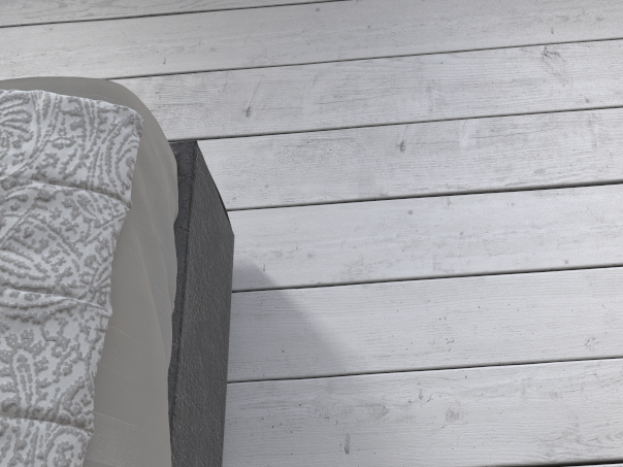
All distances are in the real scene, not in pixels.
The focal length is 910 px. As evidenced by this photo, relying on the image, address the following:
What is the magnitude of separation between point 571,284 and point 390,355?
34 cm

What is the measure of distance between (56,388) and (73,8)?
1327 mm

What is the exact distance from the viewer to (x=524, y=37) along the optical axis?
1850mm

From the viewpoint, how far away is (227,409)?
4.94 ft

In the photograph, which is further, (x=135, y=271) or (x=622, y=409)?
(x=622, y=409)

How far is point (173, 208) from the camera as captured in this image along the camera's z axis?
1.30 meters

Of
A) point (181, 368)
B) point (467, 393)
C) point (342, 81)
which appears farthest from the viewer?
point (342, 81)

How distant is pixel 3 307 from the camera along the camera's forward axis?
97 centimetres

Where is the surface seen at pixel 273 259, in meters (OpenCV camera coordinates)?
(-0.07, 0.05, 1.65)

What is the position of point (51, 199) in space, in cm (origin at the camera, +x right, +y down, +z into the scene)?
(-29, -4, 105)

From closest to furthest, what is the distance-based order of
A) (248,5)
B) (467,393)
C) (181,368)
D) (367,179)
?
(181,368) < (467,393) < (367,179) < (248,5)

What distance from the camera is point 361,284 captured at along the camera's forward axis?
161 centimetres

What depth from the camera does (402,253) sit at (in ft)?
5.32

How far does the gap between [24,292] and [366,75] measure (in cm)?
103

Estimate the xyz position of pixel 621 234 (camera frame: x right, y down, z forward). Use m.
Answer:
(0.55, 0.00, 1.58)

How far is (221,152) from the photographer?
5.90ft

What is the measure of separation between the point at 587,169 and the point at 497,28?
0.39 meters

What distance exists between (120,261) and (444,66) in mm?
971

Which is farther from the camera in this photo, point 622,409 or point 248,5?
point 248,5

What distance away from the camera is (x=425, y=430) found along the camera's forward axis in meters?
1.44

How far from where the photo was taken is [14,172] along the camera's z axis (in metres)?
1.06

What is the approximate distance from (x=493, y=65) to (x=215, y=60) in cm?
57

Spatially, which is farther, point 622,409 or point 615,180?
point 615,180
